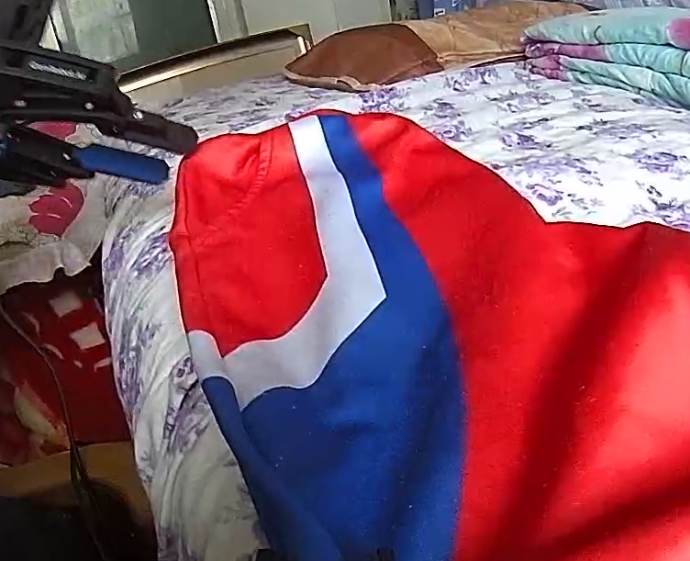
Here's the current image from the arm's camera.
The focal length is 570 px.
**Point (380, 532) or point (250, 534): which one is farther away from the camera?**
Point (250, 534)

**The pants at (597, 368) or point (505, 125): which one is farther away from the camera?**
Point (505, 125)

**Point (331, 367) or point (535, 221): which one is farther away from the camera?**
Point (535, 221)

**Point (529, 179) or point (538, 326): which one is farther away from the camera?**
Point (529, 179)

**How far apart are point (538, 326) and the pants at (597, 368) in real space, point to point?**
~3.4 cm

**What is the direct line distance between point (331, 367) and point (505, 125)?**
~38.4 cm

